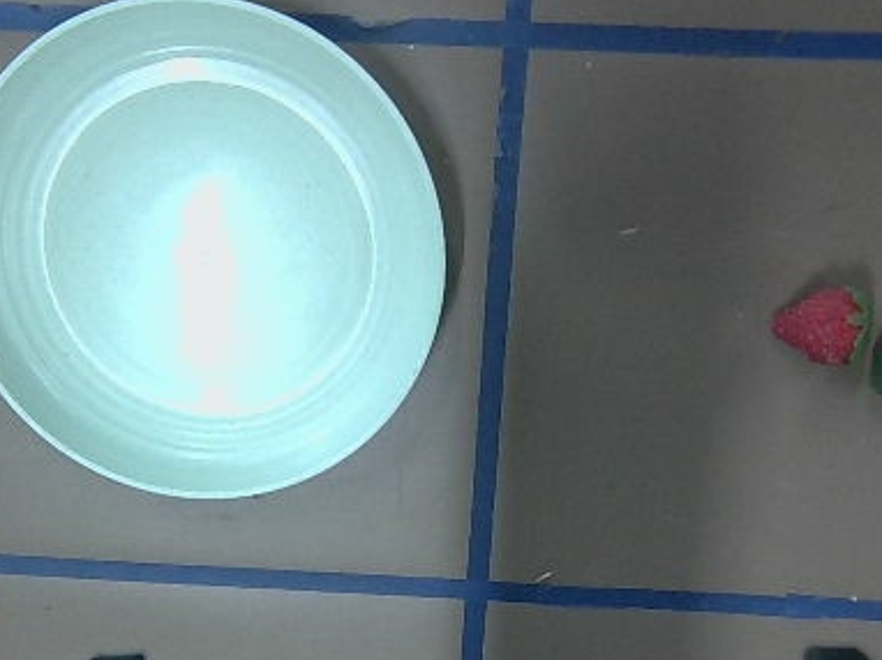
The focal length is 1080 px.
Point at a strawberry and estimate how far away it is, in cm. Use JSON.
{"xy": [830, 321], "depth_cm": 41.4}
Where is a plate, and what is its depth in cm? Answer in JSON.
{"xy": [195, 222], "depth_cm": 43.6}
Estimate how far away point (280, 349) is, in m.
0.45
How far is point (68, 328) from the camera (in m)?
0.45
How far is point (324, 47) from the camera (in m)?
0.40
